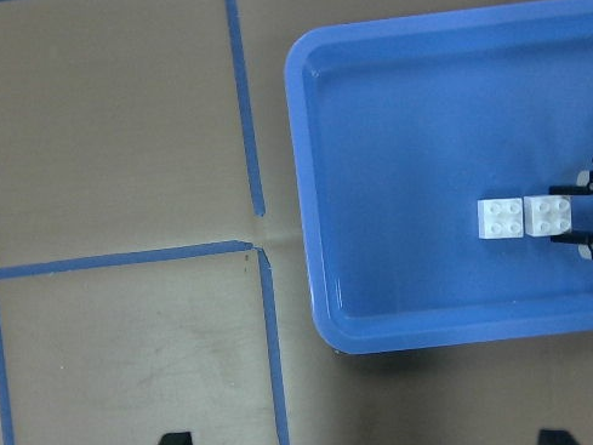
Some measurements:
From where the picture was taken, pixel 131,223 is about 50.0 cm away.
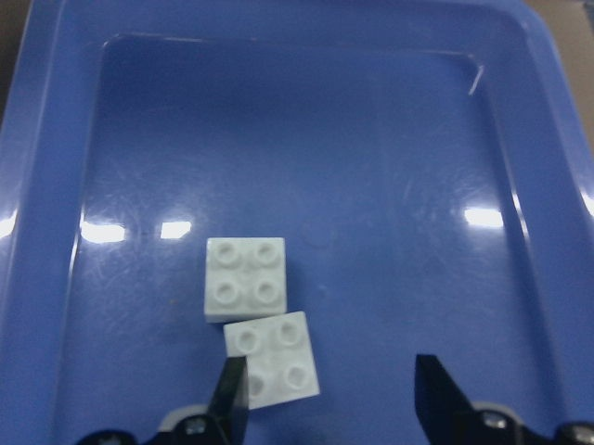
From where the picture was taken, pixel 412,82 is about 24.9 cm away.
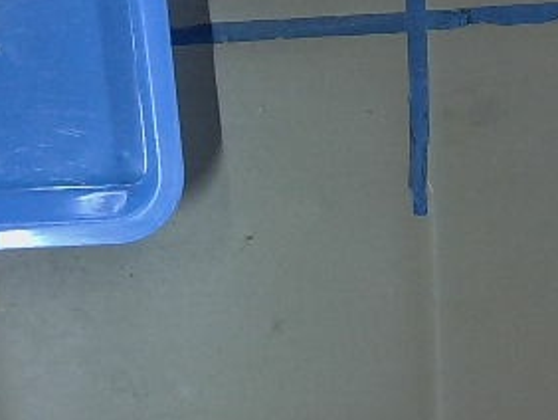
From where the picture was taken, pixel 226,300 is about 50.7 cm away.
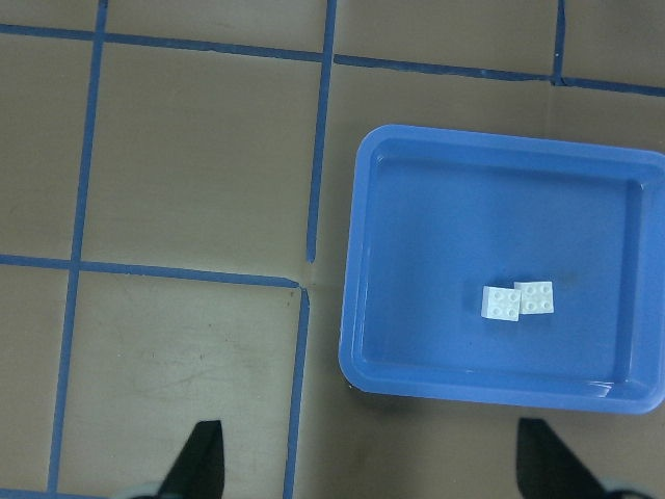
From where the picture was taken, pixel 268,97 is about 51.0 cm away.
